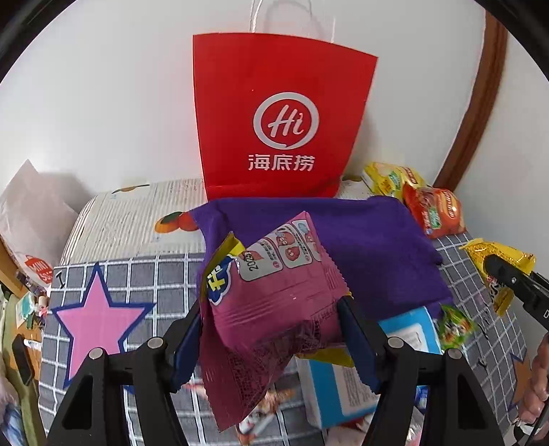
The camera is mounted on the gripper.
Is it more than 20 inches from the camera to the purple cloth near column 368, row 237? Answer: no
I want to know how far the red paper bag near column 279, row 118 is from the camera. Reply in plain English. Answer: The estimated depth of the red paper bag near column 279, row 118 from the camera is 10.1 inches.
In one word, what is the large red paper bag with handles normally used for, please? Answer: Carrying
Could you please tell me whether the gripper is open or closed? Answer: The gripper appears to be closed around a pink packet.
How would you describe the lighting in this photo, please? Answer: Bright and even
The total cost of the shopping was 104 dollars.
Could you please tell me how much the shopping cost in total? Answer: The shopping cost 104 dollars in total.
